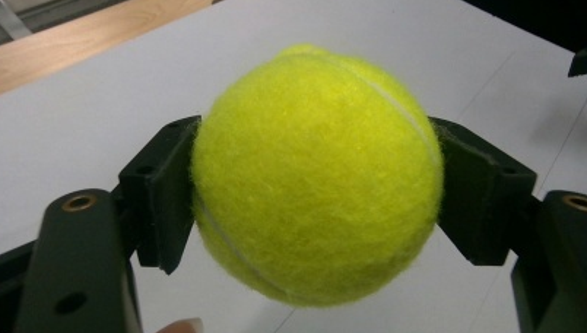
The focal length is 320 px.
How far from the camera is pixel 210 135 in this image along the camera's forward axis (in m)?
0.086

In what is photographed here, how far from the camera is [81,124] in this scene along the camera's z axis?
259 mm

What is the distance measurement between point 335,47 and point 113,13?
278 mm

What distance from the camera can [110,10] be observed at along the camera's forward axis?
0.390 meters

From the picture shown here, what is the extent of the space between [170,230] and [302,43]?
1.045ft

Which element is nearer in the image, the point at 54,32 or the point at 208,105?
the point at 208,105

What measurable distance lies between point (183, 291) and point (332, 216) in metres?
0.160

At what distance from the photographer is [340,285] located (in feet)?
0.260

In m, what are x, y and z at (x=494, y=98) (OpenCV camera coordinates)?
(0.219, -0.074, 0.345)

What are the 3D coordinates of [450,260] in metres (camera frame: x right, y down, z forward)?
(0.115, 0.069, 0.234)

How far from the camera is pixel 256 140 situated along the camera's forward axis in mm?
77

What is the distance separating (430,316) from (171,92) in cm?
27.5

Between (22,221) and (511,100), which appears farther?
(511,100)

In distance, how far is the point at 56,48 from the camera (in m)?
0.341

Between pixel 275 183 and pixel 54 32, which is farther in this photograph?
pixel 54 32

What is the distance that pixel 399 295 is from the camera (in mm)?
214

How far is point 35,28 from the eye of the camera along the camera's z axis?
1347mm

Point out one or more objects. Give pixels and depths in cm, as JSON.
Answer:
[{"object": "ball", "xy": [316, 171], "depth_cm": 7.4}]
